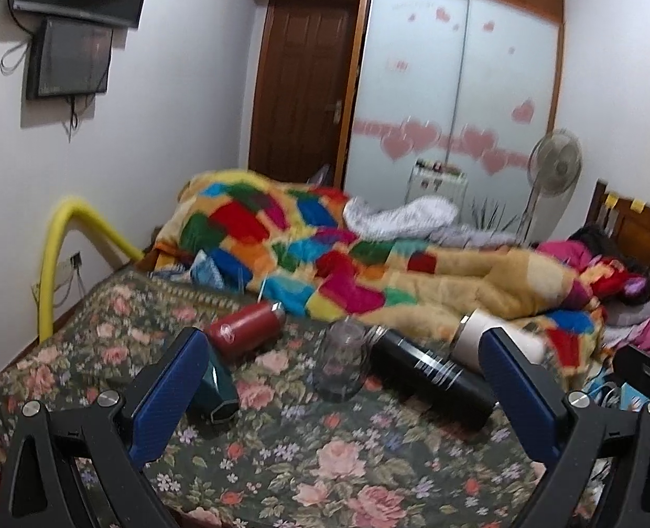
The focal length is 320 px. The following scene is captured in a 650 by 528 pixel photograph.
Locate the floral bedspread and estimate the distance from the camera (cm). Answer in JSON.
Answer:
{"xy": [322, 473], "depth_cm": 30.5}

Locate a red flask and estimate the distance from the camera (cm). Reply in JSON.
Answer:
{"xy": [244, 329], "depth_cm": 44.0}

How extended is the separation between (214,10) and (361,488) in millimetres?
2541

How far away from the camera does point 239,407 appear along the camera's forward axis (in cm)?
37.5

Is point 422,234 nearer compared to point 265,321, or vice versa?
point 265,321

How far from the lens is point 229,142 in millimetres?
2614

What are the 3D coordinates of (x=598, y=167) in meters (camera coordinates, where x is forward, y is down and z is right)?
(1.309, -0.530, 1.589)

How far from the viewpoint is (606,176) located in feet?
4.065

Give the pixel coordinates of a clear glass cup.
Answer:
(343, 360)

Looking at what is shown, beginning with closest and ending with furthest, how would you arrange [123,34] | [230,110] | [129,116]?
[123,34]
[129,116]
[230,110]

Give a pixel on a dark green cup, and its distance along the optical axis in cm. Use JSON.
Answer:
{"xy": [220, 391], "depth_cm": 33.5}

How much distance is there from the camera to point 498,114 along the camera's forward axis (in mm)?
1872

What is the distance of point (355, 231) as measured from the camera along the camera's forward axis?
44.40 inches

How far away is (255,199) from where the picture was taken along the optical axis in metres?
0.981

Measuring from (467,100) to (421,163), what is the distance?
599 millimetres

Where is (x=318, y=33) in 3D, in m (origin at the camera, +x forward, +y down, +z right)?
(2.303, -2.010, -0.087)

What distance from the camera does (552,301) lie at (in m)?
0.719

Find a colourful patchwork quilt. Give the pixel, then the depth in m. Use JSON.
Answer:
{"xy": [343, 252], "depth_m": 0.884}

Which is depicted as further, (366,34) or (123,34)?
(366,34)

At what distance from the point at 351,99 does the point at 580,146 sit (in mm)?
1605

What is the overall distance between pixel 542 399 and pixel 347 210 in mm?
1163

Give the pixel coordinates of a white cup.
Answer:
(474,337)

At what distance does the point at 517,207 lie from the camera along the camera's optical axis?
211.3cm
